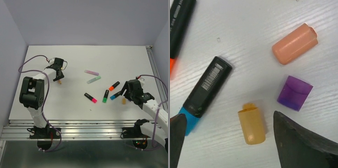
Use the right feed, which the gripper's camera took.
The yellow cap at (252, 127) is roughly 26 millimetres across.
The purple cap at (295, 92) measures 25 millimetres across.
The true length of the yellow cap at (252, 127), not its pixel size, is 47 millimetres.
The distance separating the yellow cap at (252, 127) and the purple cap at (295, 92) is roughly 60 millimetres.
